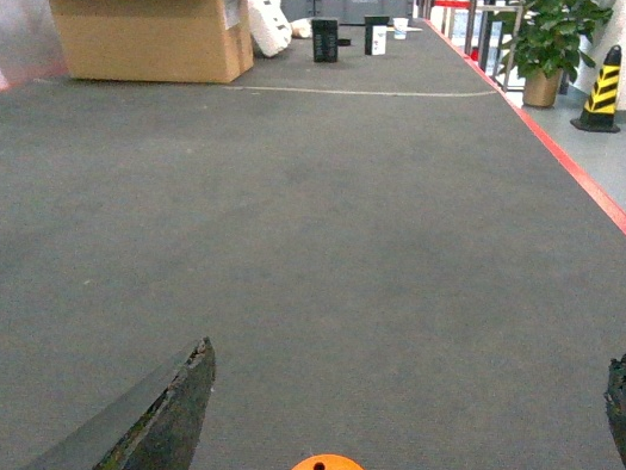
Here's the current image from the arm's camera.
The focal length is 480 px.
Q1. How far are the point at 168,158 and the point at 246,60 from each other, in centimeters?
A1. Roughly 77.9 centimeters.

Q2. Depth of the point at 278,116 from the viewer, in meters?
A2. About 1.089 meters from the camera.

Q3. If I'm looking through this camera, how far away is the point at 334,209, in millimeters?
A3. Approximately 667 millimeters.

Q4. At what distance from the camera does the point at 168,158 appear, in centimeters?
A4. I'd say 85.9 centimeters.

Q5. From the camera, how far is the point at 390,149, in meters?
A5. About 0.895 meters from the camera.

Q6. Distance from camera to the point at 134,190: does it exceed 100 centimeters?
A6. No.

